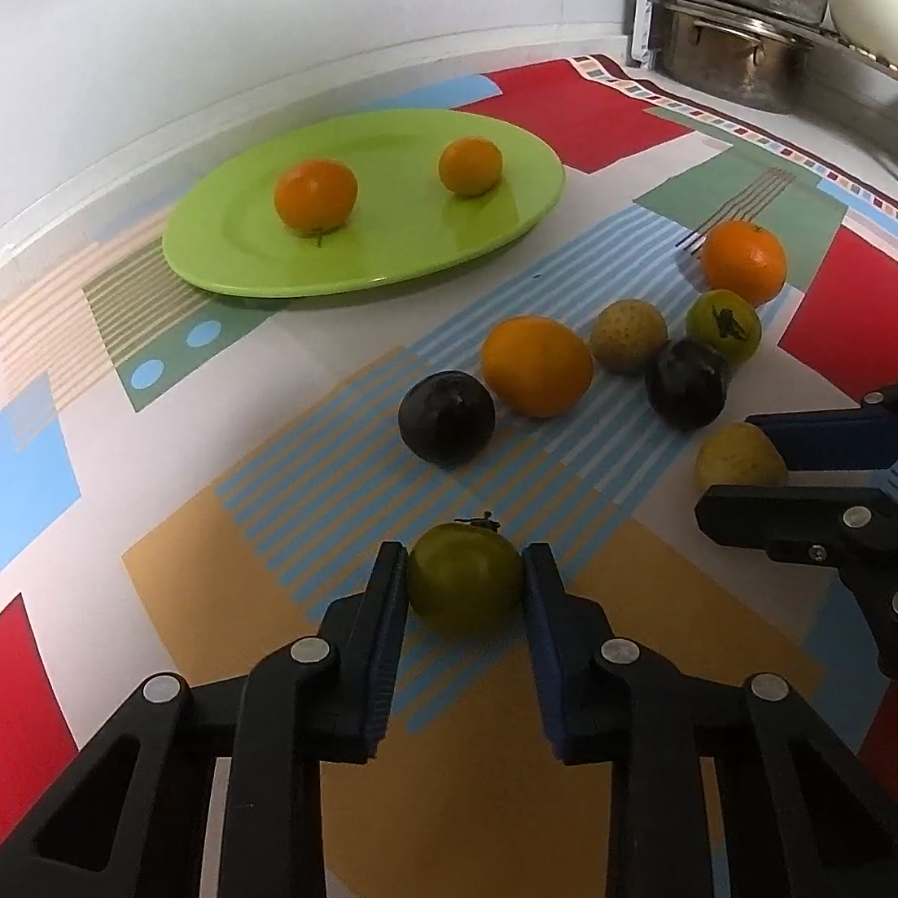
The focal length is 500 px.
If one arm comes in from the left edge of the photo and another from the right, which arm is nearer to the green plate at (x=227, y=239), right or left?
Left.

In which direction, left or right, would the green plate at (x=227, y=239) travel across the frame if it were brought toward the middle?
Right.

